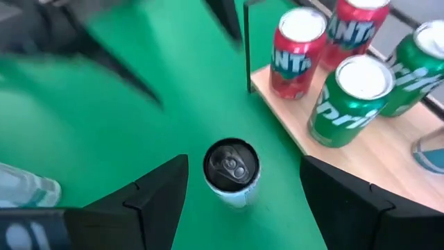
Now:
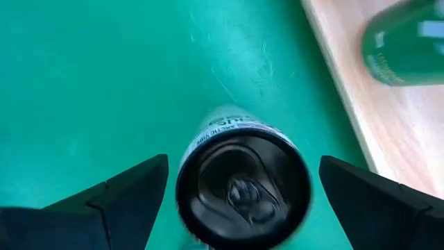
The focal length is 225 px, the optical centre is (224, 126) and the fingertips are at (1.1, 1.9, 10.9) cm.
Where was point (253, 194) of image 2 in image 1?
[236, 165]
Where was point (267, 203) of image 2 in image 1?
[241, 169]
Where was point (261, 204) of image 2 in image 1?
[238, 169]
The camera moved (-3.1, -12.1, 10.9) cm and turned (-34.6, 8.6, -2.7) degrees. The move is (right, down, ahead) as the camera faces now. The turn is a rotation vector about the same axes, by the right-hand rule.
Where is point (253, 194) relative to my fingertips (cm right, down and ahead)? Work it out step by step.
Same point in image 1: (236, 165)
Lens distortion: small
Corrected for the turn = (236, 165) rotated by (34.6, -8.6, 2.7) degrees = (202, 22)
Shift in y = 22 - 194 = -172 px
Pixels from centre = 22 - 126 = -104 px
Depth = (focal length · move down - pixels from centre · move ahead) / shift = (225 · (-12.1) - (-104) · 10.9) / (-172) = (-2722.5 - (-1133.6)) / (-172) = -1588.9 / (-172) = 9.2 cm
Right of the camera = (x - centre x) · depth / focal length = (253 - 224) · 9.2 / 225 = 1.2 cm
Down from the camera = (y - centre y) · depth / focal length = (194 - 126) · 9.2 / 225 = 2.8 cm
Offset = (right, down, depth) - fingertips = (1.2, 2.8, 9.2) - (1.1, 1.9, 10.9) = (0.1, 0.9, -1.7) cm
Between the fingers? yes
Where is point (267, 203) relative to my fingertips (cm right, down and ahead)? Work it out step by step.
Same point in image 1: (241, 169)
Lens distortion: small
Corrected for the turn = (241, 169) rotated by (34.6, -8.6, 2.7) degrees = (207, 27)
Shift in y = 27 - 203 = -176 px
Pixels from centre = 27 - 126 = -99 px
Depth = (focal length · move down - pixels from centre · move ahead) / shift = (225 · (-12.1) - (-99) · 10.9) / (-176) = (-2722.5 - (-1079.1)) / (-176) = -1643.4 / (-176) = 9.3 cm
Right of the camera = (x - centre x) · depth / focal length = (267 - 224) · 9.3 / 225 = 1.8 cm
Down from the camera = (y - centre y) · depth / focal length = (203 - 126) · 9.3 / 225 = 3.2 cm
Offset = (right, down, depth) - fingertips = (1.8, 3.2, 9.3) - (1.1, 1.9, 10.9) = (0.7, 1.3, -1.6) cm
Between the fingers? yes
